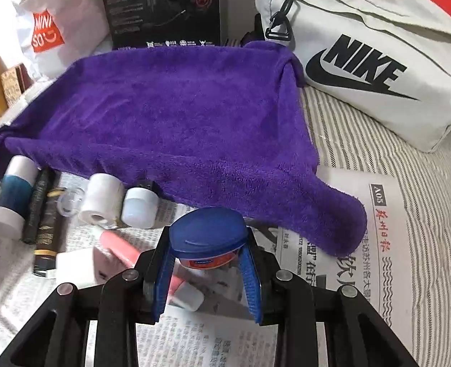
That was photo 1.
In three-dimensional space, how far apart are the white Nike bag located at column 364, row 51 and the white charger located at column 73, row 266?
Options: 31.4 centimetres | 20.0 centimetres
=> 31.4 centimetres
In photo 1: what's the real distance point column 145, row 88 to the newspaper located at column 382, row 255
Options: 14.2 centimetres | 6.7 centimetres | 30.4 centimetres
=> 30.4 centimetres
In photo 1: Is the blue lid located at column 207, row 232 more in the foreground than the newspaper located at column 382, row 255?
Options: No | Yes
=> Yes
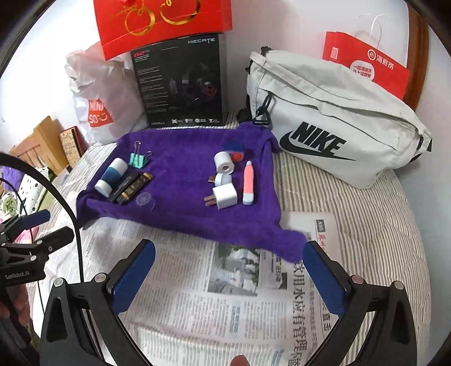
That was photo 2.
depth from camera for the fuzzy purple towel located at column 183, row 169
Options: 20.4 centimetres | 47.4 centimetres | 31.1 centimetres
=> 31.1 centimetres
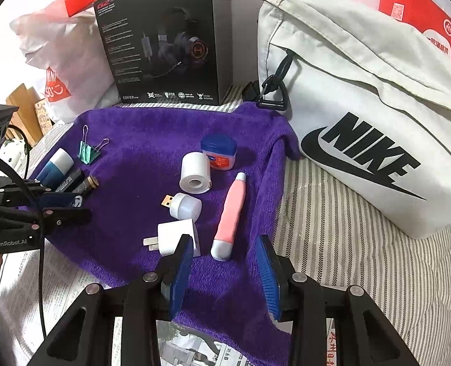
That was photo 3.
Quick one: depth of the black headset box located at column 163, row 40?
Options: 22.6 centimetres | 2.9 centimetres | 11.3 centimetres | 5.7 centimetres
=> 22.6 centimetres
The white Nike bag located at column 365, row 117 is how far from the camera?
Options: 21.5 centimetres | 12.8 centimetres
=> 12.8 centimetres
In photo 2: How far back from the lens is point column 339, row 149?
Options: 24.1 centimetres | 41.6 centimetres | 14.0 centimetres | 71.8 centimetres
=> 24.1 centimetres
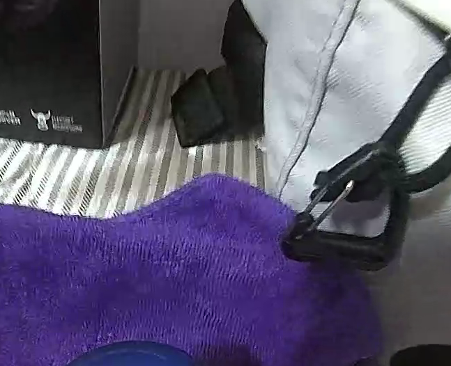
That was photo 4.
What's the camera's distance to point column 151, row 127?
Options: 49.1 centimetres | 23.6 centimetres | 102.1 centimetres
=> 23.6 centimetres
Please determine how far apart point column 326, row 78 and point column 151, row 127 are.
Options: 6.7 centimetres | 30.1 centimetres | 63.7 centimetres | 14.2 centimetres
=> 14.2 centimetres
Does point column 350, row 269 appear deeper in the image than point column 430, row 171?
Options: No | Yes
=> Yes
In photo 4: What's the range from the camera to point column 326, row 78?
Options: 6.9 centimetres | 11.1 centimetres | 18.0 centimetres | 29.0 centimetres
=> 11.1 centimetres
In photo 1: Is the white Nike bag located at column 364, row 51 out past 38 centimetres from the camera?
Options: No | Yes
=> No
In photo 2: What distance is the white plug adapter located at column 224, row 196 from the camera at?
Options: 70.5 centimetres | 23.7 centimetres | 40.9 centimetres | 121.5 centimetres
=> 23.7 centimetres
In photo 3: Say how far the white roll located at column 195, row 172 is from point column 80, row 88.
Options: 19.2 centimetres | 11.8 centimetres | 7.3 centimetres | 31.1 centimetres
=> 31.1 centimetres
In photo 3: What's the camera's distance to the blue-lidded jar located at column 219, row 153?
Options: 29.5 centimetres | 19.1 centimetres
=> 19.1 centimetres
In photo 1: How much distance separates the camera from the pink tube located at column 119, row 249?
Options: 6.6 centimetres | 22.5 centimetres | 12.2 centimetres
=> 12.2 centimetres
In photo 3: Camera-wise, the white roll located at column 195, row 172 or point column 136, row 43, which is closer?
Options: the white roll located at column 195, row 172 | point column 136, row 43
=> the white roll located at column 195, row 172
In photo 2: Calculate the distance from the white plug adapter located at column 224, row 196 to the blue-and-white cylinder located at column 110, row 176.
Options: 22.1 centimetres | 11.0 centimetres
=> 22.1 centimetres
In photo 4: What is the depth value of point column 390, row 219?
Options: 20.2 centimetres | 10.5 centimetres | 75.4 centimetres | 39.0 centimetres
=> 10.5 centimetres
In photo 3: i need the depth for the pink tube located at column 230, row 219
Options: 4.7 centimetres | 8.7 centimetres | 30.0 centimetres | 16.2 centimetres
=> 16.2 centimetres
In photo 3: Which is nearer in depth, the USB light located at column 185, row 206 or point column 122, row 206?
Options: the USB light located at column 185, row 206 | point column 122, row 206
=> the USB light located at column 185, row 206
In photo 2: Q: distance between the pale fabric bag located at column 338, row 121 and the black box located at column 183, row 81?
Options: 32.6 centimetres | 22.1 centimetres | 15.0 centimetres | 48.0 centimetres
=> 32.6 centimetres
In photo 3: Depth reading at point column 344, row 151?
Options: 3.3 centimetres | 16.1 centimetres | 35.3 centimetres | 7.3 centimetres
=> 16.1 centimetres
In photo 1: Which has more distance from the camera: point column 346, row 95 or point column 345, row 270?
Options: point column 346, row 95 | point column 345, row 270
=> point column 346, row 95
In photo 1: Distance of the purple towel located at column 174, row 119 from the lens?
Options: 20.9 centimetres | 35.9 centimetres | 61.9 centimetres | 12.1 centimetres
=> 20.9 centimetres
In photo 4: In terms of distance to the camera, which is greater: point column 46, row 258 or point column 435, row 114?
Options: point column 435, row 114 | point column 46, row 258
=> point column 46, row 258
